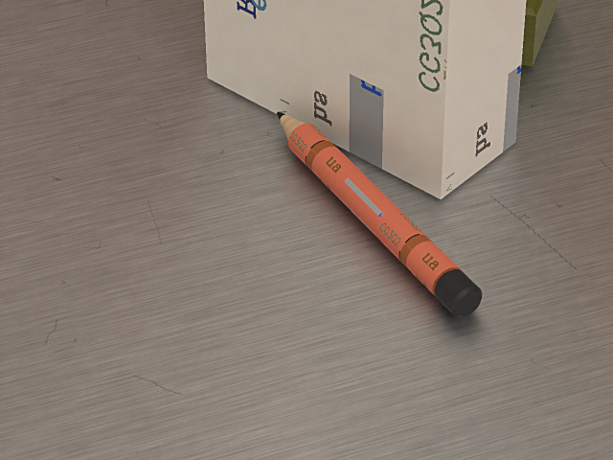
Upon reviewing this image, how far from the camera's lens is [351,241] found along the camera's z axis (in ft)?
1.953

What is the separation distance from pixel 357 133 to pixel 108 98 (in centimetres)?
8.6

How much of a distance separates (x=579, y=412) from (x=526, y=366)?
2.2 cm

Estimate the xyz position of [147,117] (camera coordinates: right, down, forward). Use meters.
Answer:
(-0.050, -0.036, 0.643)

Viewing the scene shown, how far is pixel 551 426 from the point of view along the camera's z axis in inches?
21.11

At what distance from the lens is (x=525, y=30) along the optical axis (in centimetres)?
65.3

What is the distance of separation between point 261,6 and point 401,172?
0.219 feet

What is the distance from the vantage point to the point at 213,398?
0.545m

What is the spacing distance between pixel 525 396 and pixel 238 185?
121 millimetres

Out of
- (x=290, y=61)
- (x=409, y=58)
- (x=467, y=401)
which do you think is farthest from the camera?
(x=290, y=61)

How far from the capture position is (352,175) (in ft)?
1.976

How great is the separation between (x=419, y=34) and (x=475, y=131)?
0.043 metres

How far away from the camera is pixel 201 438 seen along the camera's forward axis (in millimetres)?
534

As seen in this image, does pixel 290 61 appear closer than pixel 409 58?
No

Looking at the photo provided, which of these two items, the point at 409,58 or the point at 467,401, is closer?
the point at 467,401

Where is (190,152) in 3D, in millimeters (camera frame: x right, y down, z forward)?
(-36, -24, 629)

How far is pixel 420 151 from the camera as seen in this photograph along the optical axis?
604 mm

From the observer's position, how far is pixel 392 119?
0.606m

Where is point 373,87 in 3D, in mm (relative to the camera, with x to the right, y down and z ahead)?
(20, -42, 604)

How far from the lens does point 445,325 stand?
567 millimetres

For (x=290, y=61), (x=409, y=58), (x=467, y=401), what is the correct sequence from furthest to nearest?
1. (x=290, y=61)
2. (x=409, y=58)
3. (x=467, y=401)

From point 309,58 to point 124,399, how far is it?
5.17 inches
